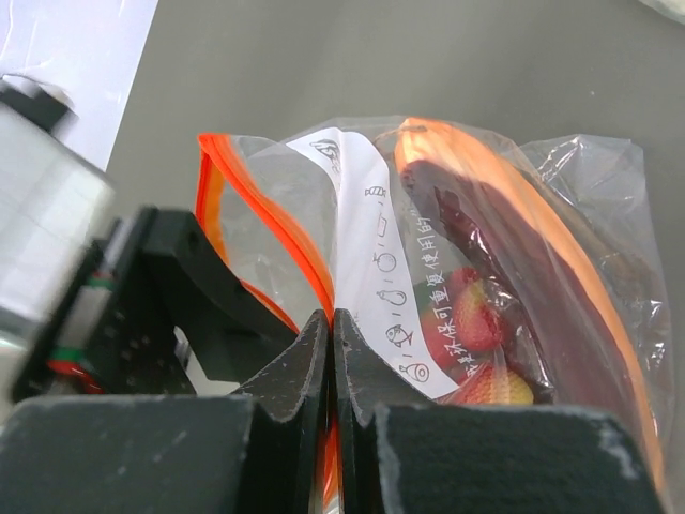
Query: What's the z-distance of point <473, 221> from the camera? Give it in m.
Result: 0.218m
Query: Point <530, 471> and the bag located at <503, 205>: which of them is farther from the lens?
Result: The bag located at <503, 205>
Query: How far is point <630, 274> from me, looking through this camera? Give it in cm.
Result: 25.2cm
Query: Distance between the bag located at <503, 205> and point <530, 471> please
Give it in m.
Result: 0.205m
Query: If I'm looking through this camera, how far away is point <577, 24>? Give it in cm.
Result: 26.7cm
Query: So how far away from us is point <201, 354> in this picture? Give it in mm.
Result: 185mm
